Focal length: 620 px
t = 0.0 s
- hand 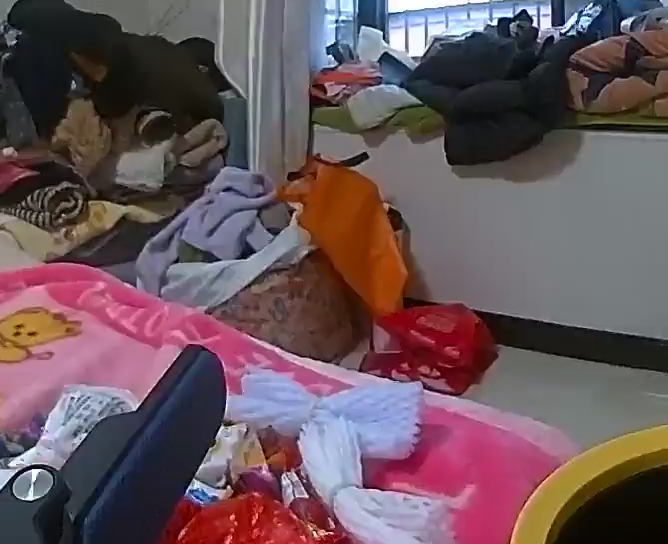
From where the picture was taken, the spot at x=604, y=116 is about 4.5 feet away.
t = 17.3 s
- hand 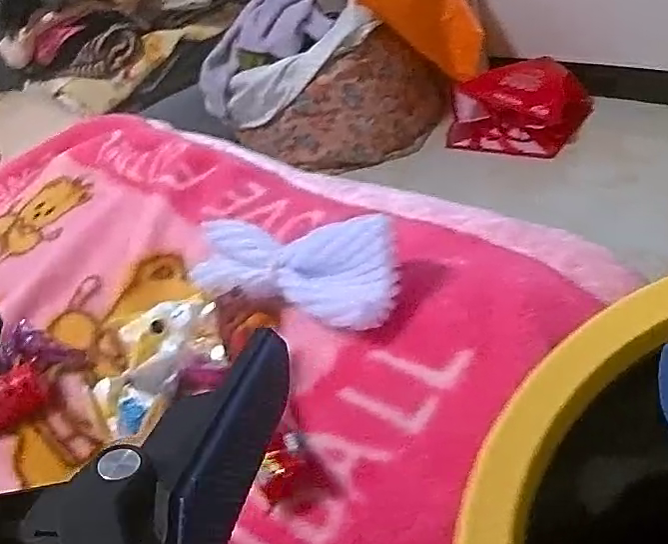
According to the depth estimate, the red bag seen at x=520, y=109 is 4.5 feet from the camera.
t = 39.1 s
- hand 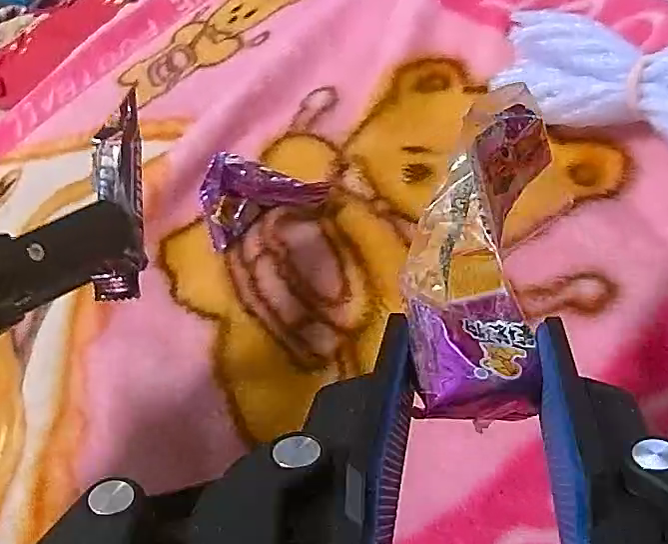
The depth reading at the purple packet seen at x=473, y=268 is 0.4 feet.
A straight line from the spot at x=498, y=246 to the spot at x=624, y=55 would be 0.5 feet long.
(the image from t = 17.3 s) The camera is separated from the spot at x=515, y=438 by 0.7 feet.
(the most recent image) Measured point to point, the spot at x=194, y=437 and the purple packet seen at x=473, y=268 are 0.5 feet apart.
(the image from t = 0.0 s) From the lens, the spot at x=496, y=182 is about 5.4 feet away.
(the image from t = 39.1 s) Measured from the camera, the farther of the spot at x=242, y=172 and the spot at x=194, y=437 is the spot at x=242, y=172.
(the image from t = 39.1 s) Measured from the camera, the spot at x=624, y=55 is 0.7 feet away.
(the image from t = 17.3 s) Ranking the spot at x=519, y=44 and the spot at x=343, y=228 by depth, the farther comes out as the spot at x=519, y=44.
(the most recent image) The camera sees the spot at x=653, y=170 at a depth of 0.7 feet.
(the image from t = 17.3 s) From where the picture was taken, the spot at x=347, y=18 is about 4.6 feet away.
